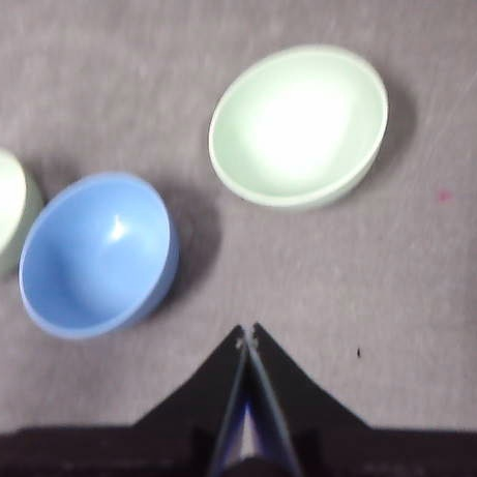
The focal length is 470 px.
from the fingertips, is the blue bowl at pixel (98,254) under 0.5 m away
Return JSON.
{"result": true}
